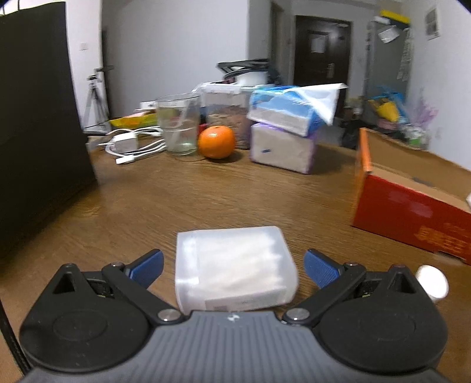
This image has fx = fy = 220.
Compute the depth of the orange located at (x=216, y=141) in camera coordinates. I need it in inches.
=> Somewhere near 13.8 inches.
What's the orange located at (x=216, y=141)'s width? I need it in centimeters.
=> Probably around 6.3 centimeters.
